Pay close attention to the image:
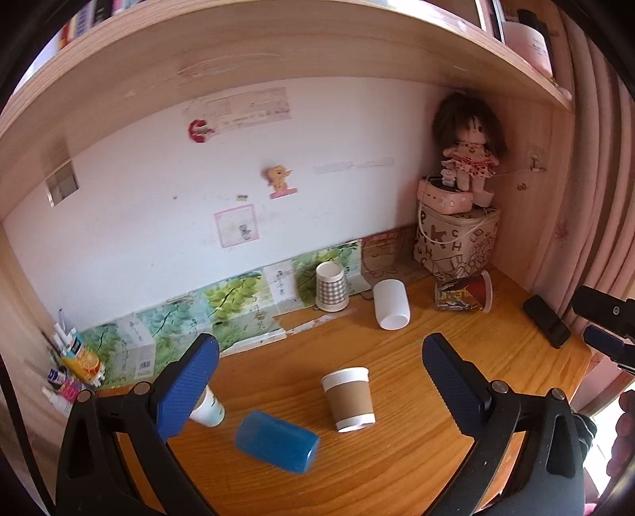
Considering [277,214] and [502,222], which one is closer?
[277,214]

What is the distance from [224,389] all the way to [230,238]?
0.27m

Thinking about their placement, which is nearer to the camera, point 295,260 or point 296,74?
point 296,74

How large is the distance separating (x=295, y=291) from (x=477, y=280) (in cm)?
38.5

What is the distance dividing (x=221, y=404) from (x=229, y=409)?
0.65 inches

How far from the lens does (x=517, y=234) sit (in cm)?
43.6

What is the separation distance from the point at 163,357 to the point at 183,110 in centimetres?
47.9

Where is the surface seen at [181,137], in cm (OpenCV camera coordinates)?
(-20.8, -19.6, 29.3)

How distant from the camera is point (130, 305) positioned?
0.39 m

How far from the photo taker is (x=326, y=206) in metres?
0.45

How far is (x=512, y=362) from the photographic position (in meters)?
0.32

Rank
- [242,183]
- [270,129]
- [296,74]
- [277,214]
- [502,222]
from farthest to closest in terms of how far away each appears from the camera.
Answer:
1. [502,222]
2. [277,214]
3. [242,183]
4. [270,129]
5. [296,74]

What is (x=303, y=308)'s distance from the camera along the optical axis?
1.682 feet

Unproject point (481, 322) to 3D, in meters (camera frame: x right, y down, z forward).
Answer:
(0.337, 0.117, 0.411)

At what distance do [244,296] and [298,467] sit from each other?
348 mm

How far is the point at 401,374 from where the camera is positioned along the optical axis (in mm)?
361

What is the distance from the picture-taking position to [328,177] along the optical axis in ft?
1.39

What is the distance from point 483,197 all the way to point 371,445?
53.5 centimetres

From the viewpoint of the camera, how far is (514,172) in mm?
388

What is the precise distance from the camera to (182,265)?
0.40 metres

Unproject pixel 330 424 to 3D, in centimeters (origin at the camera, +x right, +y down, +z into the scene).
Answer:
(1.9, 23.7, 30.7)

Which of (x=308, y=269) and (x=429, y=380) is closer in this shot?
(x=429, y=380)

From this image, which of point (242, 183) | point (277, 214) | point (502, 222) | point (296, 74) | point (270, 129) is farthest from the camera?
point (502, 222)
